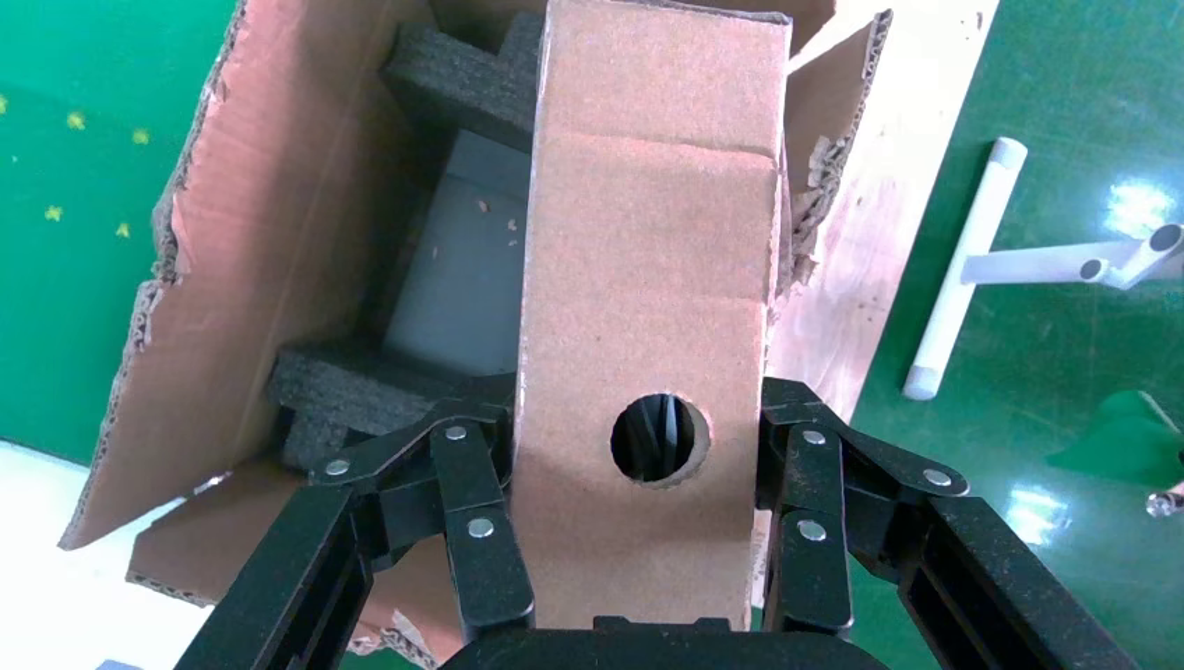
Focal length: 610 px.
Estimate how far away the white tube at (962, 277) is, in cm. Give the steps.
Physical span ≈ 51.2 cm
Opposite edges: (916, 399), (1014, 140)
Span in the image = √((1014 - 916)² + (399 - 140)²) = 277 px
Distance = focal length · physical span / span in the image = 610 · 51.2 / 277 = 112.8 cm
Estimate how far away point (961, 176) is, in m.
1.130
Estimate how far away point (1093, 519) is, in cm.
133.8
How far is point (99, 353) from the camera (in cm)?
49.6
